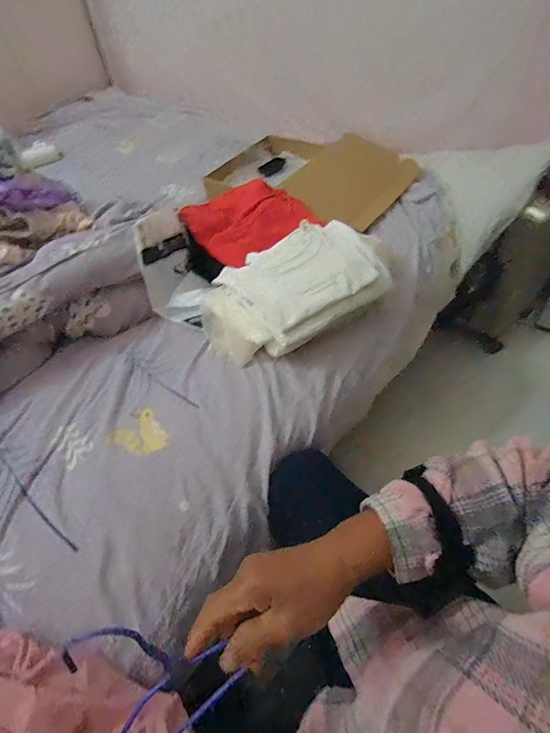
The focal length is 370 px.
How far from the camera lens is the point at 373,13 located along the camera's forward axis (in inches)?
58.19

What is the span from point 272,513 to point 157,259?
1.997ft

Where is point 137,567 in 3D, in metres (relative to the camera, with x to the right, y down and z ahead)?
(-0.203, 0.297, 0.545)

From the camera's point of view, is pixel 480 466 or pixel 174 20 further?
pixel 174 20

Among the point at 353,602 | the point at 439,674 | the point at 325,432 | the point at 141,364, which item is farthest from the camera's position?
the point at 141,364

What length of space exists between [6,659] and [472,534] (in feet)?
1.831

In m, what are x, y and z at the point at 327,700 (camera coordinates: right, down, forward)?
(0.054, 0.350, 0.387)

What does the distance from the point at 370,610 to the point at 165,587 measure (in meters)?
0.295

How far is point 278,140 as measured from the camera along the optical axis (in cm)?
134.0

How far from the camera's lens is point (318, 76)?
1816mm

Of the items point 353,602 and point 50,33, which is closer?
point 353,602

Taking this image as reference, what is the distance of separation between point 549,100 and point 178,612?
173.3 centimetres

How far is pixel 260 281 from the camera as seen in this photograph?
2.405 feet

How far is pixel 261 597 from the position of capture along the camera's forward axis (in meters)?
0.280

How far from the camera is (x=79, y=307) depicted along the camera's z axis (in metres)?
0.792

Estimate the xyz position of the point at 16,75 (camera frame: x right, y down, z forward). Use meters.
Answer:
(-1.120, -1.263, 1.603)

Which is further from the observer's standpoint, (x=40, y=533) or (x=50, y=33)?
(x=50, y=33)

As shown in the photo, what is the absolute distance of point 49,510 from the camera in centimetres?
59.4

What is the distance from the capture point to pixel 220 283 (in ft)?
2.582

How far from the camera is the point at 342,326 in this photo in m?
0.758

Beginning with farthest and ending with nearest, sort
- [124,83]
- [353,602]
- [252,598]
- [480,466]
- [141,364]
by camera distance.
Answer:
[124,83]
[141,364]
[353,602]
[480,466]
[252,598]

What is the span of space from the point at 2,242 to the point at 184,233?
0.388m

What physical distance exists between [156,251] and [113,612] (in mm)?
696
